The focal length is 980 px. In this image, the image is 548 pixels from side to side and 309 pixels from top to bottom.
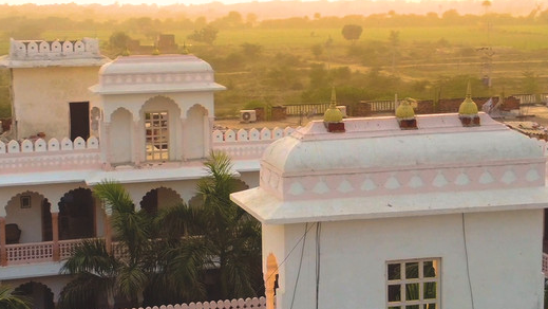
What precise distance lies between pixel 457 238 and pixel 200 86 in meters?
10.6

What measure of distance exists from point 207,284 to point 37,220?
14.2 ft

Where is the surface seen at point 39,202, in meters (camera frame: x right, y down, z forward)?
(-4.60, 0.95, 19.13)

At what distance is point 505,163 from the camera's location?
26.1 feet

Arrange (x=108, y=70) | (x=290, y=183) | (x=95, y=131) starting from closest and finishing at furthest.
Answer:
(x=290, y=183)
(x=108, y=70)
(x=95, y=131)

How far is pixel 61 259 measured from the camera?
1751cm

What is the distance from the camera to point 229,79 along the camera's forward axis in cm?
7390

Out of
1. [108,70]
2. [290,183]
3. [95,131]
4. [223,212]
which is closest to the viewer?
[290,183]

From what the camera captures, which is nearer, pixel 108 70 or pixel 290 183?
pixel 290 183

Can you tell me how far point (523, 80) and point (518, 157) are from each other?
61.9 meters

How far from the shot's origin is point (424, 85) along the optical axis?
6743 cm

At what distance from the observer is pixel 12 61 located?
20494 mm

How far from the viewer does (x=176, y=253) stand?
14615 mm

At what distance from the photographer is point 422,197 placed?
777 centimetres

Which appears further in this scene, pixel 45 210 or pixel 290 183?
pixel 45 210

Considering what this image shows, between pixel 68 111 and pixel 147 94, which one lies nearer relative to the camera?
pixel 147 94

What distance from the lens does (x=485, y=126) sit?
26.6ft

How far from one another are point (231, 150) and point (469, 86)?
34.8ft

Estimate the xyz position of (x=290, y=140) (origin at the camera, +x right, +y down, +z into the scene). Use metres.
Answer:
(0.13, -0.11, 7.80)

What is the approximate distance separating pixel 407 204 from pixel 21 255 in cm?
1123

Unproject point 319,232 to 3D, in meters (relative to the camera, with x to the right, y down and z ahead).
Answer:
(0.35, 0.60, 7.61)

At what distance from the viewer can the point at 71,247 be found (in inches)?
693

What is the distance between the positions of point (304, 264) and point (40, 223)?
12.6 m
